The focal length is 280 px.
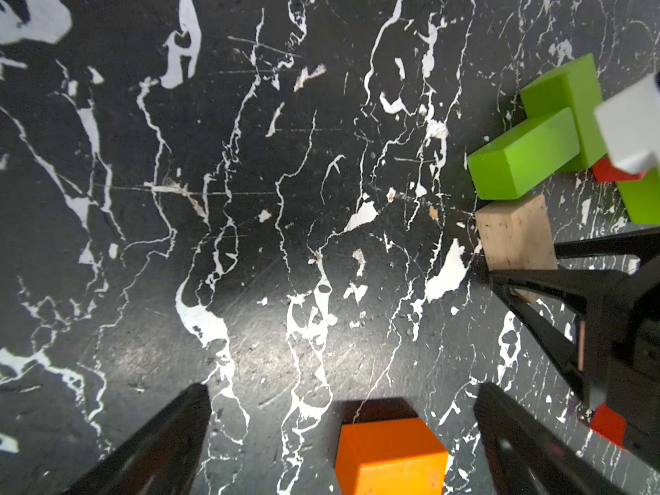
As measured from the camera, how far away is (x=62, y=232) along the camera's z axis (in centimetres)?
12.1

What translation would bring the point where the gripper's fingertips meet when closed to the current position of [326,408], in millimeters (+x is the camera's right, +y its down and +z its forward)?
(-6, 40, 71)

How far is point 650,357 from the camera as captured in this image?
0.10m

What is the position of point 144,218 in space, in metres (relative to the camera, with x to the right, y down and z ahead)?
(-0.083, -0.013, 0.129)

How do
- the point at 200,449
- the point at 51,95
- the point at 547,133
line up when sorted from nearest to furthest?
the point at 200,449
the point at 51,95
the point at 547,133

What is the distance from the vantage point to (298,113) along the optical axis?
0.467 feet

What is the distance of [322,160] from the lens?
0.15m

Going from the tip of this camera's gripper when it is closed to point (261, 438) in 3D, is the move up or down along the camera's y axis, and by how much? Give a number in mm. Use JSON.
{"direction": "down", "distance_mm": 50}

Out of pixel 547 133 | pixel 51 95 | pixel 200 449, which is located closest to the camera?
pixel 200 449

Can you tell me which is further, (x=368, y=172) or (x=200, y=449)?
(x=368, y=172)

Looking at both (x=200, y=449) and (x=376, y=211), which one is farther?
(x=376, y=211)

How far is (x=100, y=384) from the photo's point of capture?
131mm

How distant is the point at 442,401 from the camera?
19.3cm

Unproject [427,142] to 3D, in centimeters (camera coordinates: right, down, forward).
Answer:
(6.0, -6.0, 16.6)

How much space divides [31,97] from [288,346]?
148 mm

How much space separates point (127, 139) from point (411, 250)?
0.15 metres

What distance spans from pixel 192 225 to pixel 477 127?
0.18 m

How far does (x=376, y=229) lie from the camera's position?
16.3cm

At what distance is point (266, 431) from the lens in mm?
157

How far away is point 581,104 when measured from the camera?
160 mm

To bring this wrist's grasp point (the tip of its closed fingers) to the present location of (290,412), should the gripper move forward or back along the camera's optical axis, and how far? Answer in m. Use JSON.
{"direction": "forward", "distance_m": 0.064}

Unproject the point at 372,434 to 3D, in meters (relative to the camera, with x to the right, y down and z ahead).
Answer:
(0.025, 0.104, 0.165)

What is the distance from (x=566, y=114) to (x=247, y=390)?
23.8cm

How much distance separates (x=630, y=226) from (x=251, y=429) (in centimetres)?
34.3

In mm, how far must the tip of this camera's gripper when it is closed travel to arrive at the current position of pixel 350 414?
90

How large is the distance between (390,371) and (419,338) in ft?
0.09
